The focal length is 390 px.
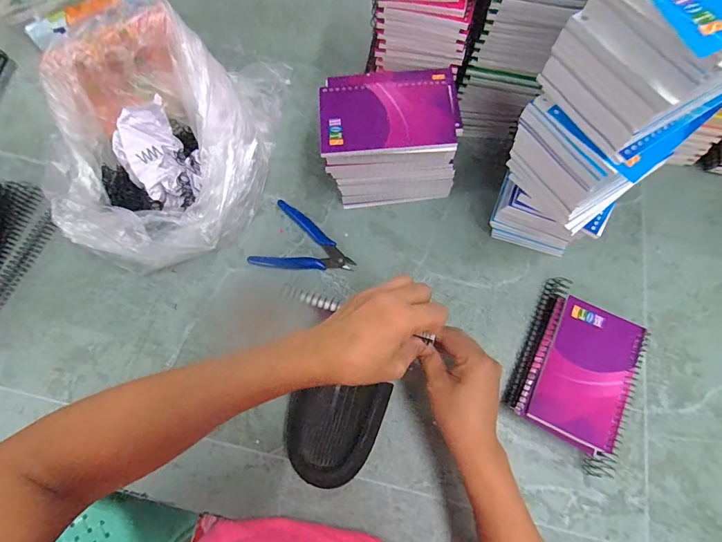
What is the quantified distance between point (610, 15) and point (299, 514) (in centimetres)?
45.9

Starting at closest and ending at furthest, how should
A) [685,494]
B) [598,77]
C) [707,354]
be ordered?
1. [598,77]
2. [685,494]
3. [707,354]

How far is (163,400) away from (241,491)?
0.574 ft

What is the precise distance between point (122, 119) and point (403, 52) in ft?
1.025

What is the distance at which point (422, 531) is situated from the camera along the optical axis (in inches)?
14.58

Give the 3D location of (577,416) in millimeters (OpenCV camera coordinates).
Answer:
(204, 138, 369)

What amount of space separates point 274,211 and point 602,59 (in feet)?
1.174

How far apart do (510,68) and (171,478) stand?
0.545 meters

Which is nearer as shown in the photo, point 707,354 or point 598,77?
point 598,77

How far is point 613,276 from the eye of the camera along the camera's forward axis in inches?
17.61

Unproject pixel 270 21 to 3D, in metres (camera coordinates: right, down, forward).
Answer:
(-0.141, -0.387, 0.604)

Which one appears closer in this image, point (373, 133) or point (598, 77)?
point (598, 77)

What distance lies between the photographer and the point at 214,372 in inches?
10.90

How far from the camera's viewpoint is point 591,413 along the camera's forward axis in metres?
0.369

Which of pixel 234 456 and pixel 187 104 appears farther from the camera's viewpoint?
pixel 187 104

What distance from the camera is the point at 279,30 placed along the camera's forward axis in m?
0.595

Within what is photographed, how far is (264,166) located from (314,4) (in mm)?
318

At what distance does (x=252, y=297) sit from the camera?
0.455 meters

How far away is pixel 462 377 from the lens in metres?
0.322

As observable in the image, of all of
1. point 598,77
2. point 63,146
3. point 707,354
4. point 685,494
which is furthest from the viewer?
point 63,146

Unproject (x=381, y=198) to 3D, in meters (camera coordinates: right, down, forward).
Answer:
(0.025, -0.088, 0.477)

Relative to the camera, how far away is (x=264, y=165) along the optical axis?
1.592ft

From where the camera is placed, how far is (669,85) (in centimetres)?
21.4
